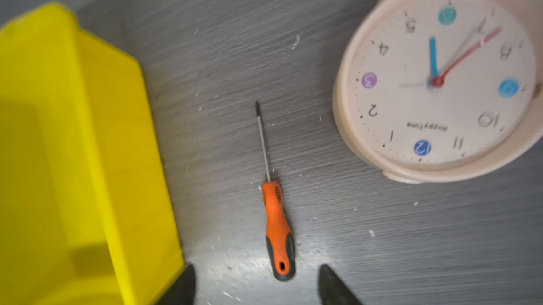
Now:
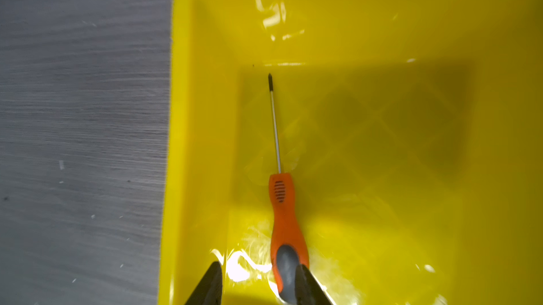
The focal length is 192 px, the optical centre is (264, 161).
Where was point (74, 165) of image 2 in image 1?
out of view
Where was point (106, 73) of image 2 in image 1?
out of view
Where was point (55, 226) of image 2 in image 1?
out of view
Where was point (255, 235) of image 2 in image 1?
[80, 206]
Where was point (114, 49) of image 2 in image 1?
out of view
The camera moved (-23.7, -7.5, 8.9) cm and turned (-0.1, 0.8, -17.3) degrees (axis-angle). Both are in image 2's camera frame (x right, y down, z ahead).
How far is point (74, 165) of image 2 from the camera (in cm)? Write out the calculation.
Same point in image 1: out of view, so can't triangulate
Estimated depth: about 19.9 cm
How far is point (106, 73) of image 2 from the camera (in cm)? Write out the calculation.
Same point in image 1: out of view, so can't triangulate
Estimated depth: about 18.5 cm
